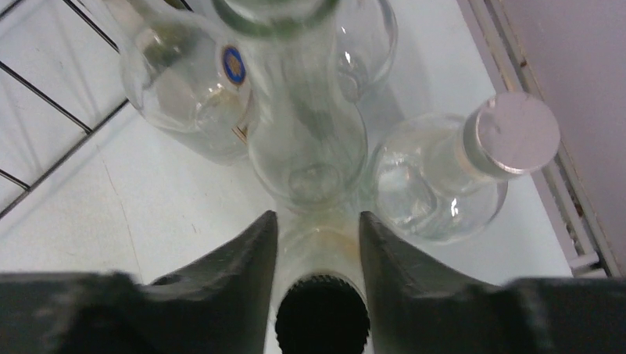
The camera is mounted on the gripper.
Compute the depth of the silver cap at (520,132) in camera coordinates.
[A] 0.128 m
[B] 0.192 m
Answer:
[A] 0.128 m
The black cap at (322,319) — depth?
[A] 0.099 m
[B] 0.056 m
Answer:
[A] 0.099 m
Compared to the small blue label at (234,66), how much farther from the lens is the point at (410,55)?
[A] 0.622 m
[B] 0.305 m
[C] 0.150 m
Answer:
[C] 0.150 m
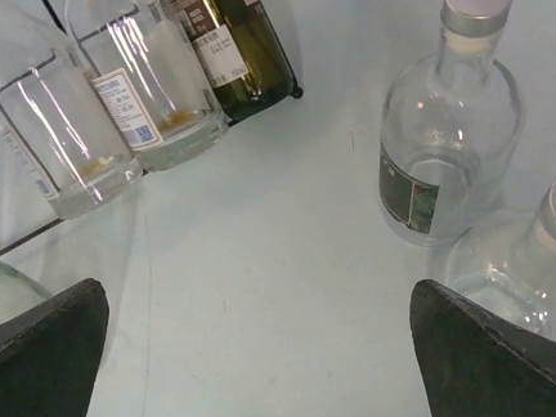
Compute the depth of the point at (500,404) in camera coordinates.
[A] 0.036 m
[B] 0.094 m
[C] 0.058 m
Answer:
[B] 0.094 m
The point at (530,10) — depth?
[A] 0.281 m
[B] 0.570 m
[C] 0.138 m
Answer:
[B] 0.570 m
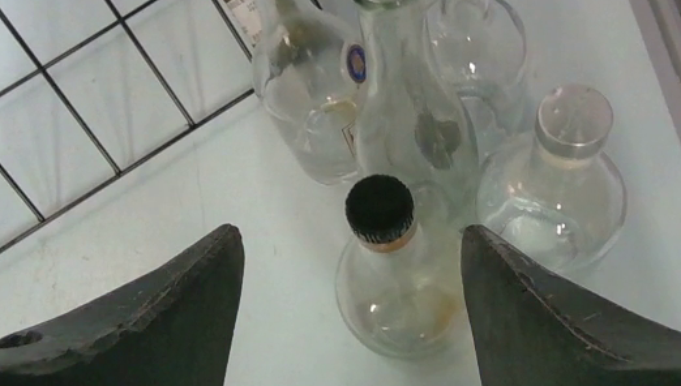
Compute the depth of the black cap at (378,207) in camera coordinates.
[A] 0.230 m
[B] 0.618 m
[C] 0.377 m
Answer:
[A] 0.230 m
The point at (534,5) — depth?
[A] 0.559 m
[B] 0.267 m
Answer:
[A] 0.559 m
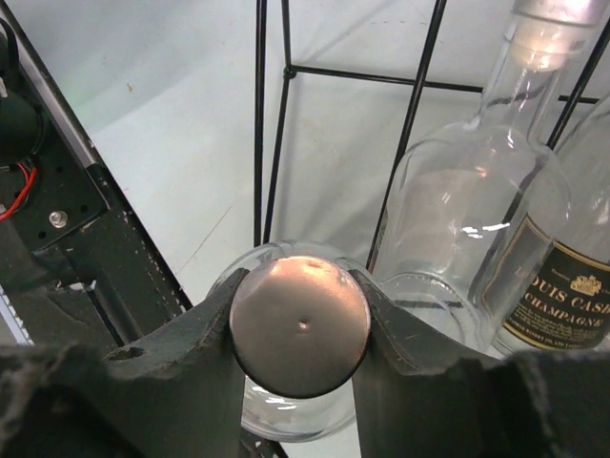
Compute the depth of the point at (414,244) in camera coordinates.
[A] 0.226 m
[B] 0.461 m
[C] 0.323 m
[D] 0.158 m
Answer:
[A] 0.226 m
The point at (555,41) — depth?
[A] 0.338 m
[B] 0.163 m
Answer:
[B] 0.163 m
